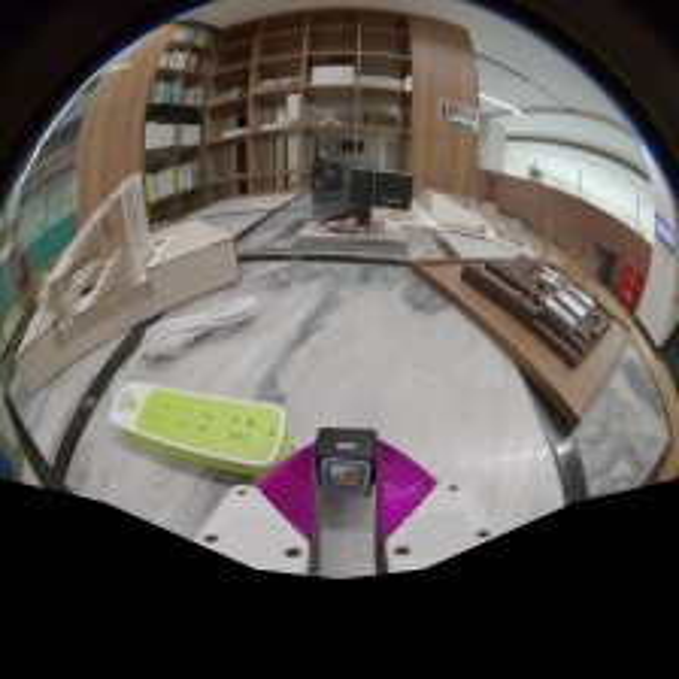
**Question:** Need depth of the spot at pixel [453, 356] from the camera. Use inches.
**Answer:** 12.4

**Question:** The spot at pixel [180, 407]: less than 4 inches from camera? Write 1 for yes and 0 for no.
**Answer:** 0

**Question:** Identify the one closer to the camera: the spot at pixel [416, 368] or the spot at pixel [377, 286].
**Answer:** spot at pixel [416, 368]

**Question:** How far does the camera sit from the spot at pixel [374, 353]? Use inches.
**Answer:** 12.6

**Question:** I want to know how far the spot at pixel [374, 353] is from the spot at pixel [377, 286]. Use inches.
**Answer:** 7.0

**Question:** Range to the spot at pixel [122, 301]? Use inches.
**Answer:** 12.5

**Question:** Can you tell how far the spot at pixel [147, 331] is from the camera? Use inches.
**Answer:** 11.3

